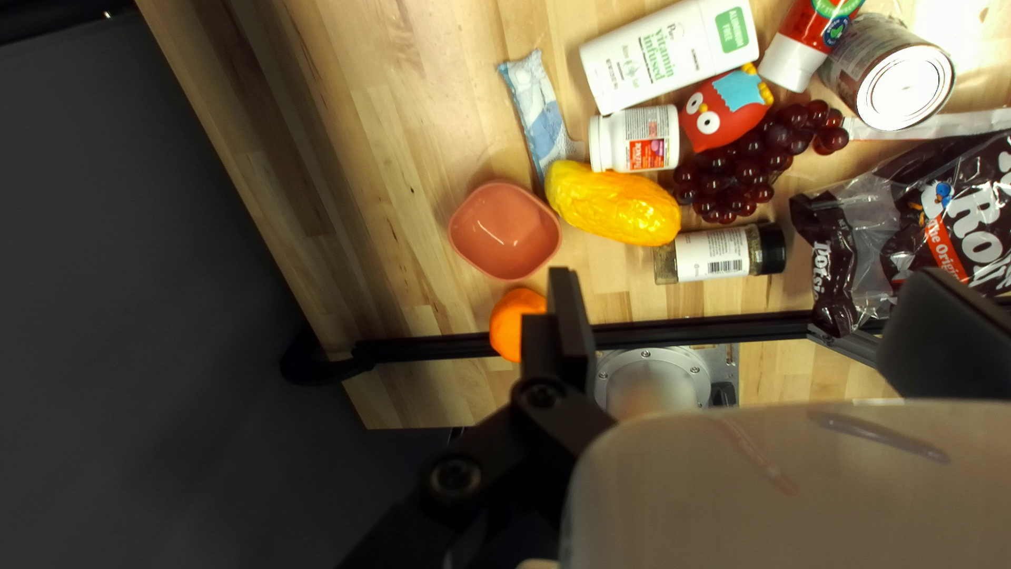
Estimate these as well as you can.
Grasp planning: width of the labelled bottle located at (633, 135)? Tell me briefly.

About 0.048 m, judging by the image.

So how long's the labelled bottle located at (633, 135)? Tell me briefly.

0.068 m.

Give me the depth of the pink bowl. Tell me briefly.

Depth: 0.520 m.

need distance the labelled bottle located at (633, 135) to the pink bowl located at (503, 224)
Tell me briefly.

Estimated: 0.151 m.

